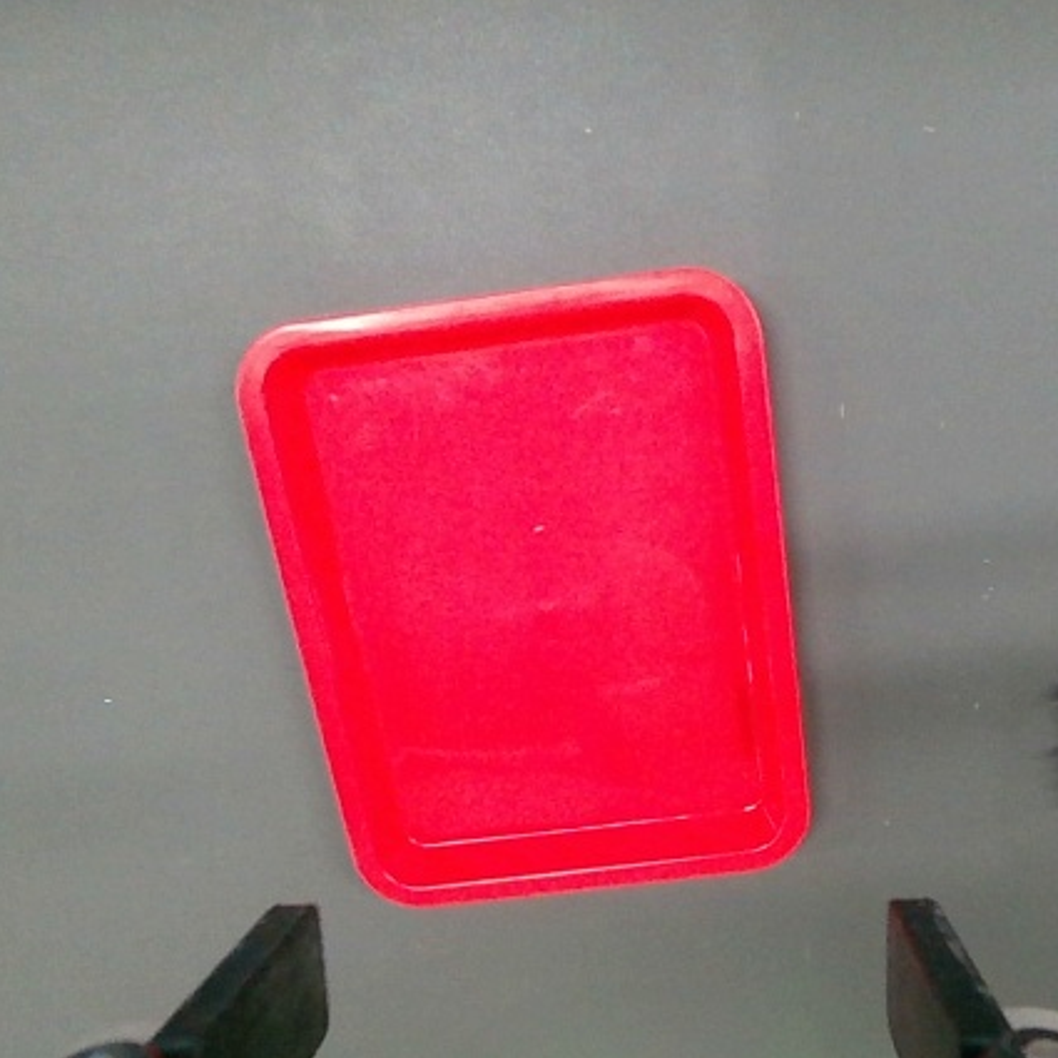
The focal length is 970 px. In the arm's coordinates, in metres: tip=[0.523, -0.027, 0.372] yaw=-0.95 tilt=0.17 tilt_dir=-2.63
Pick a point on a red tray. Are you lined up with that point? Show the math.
Red tray: pixel (531, 583)
Going straight down, the gripper lands at: (661, 542)
Offset right in the image ≈ -0.072 m
Offset up in the image ≈ -0.022 m
Image right, in the arm's axes = (cos(yaw), sin(yaw)) = (cos(-0.95), sin(-0.95)) = (0.582, -0.813)
Image up, in the arm's axes = (-sin(yaw), cos(yaw)) = (0.813, 0.582)
Move = offset right × image right + offset up × image up = -0.072 × (0.582, -0.813) + (-0.022) × (0.813, 0.582) = (-0.060, 0.046) m
Goal = tip + move = (0.523, -0.027) + (-0.060, 0.046) = (0.463, 0.019) m
Distance to move = √((-0.060)² + 0.046²) = 0.076 m
Lined up (within 0.02 m)? 0.076 ≥ 0.02, so no
